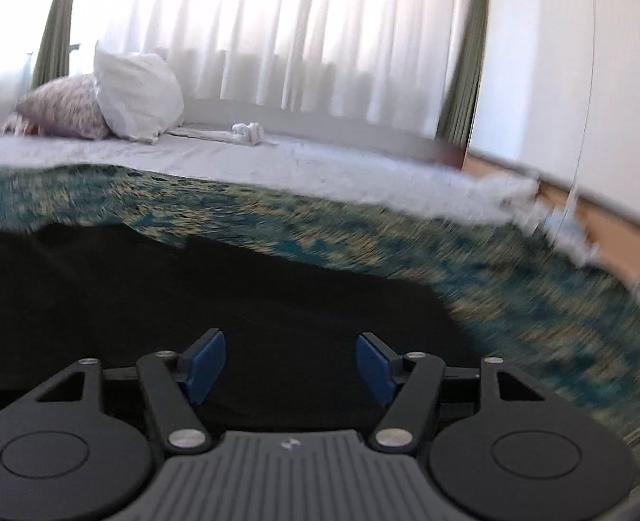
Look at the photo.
| the surface at (x=479, y=191) or the surface at (x=225, y=205) in front | the surface at (x=225, y=205) |
| the surface at (x=455, y=63) distance from lens | 63 inches |
| depth reading for the surface at (x=535, y=48) | 42 inches |
| estimated depth of the surface at (x=390, y=156) | 66 inches |
| lens-to-surface at (x=187, y=15) distance | 55 inches |
